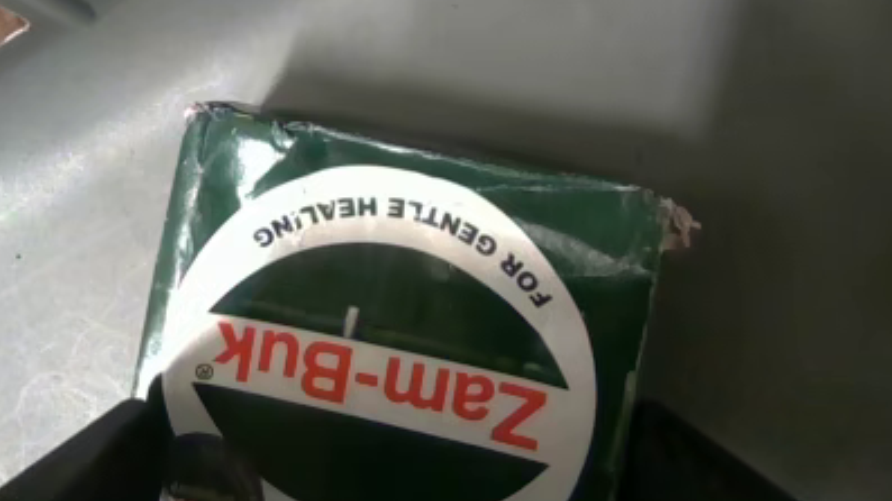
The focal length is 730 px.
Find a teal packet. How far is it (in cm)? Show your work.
Position in the image: (394, 331)
Edge pixels: (145, 330), (623, 426)
Span in the image = √((623 − 145)² + (426 − 330)²) = 488 px
Physical span ≈ 5.8 cm
Depth = focal length × physical span ÷ span in the image = 730 × 5.8 ÷ 488 = 8.7 cm
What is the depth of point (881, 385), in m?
0.10
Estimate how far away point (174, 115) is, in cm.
11.7
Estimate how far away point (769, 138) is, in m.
0.11
